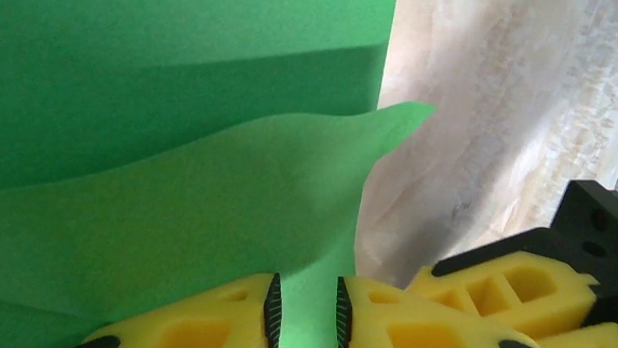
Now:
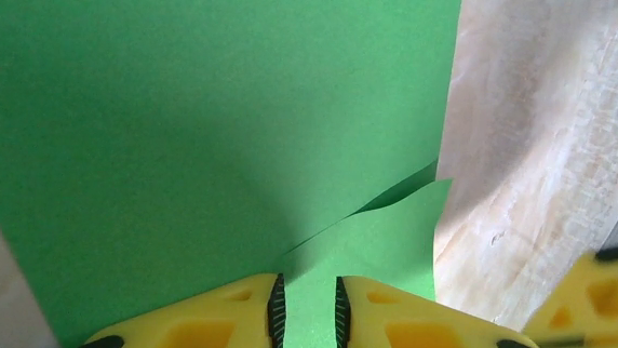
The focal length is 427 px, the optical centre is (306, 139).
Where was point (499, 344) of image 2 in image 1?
on the gripper
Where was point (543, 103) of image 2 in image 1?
[524, 49]
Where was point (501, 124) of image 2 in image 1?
[470, 59]
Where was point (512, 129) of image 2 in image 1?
[484, 69]
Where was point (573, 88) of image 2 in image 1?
[558, 42]
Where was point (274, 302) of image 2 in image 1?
on the gripper
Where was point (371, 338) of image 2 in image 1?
on the gripper
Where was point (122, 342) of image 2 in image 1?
on the gripper
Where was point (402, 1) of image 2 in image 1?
out of view
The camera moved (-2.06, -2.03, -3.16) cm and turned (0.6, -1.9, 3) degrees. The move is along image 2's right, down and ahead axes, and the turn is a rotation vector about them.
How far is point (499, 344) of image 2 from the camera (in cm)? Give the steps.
In image 1: it moves with the camera, so can't triangulate
Estimated depth ~ 6.2 cm
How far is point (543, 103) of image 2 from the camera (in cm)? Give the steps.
In image 1: (524, 49)
Lens distortion: small
With the camera's turn undone = (524, 49) rotated by (-0.6, 1.9, -3) degrees = (537, 40)
Parallax in y = 40 - 103 = -63 px
Pixels from centre = 40 - 139 = -99 px
Depth = (focal length * move down - pixels from centre * move ahead) / parallax = (427 * (-2.03) - (-99) * (-3.16)) / (-63) = (-866.81 - 312.84) / (-63) = -1179.65 / (-63) = 18.7 cm
